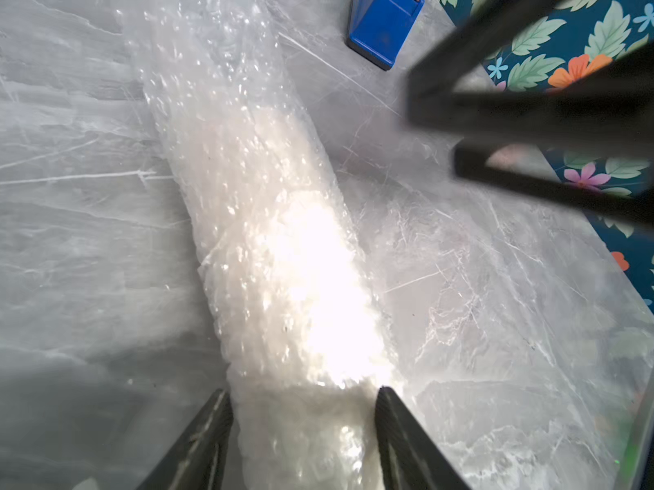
### Is the separation between the bubble wrap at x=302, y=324 and the tool tip below 1 centimetre?
A. No B. Yes
A

